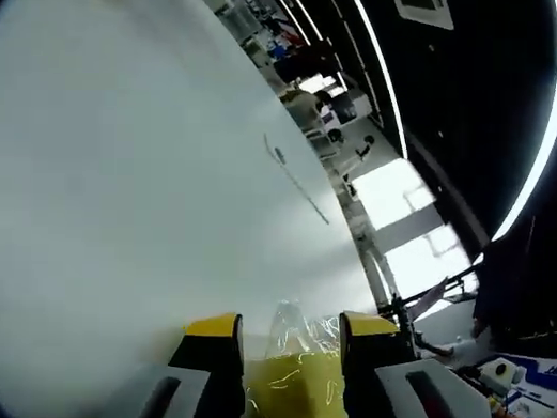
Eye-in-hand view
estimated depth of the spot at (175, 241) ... 124 millimeters
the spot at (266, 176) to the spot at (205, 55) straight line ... 247 millimeters
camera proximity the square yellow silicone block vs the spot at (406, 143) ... the square yellow silicone block
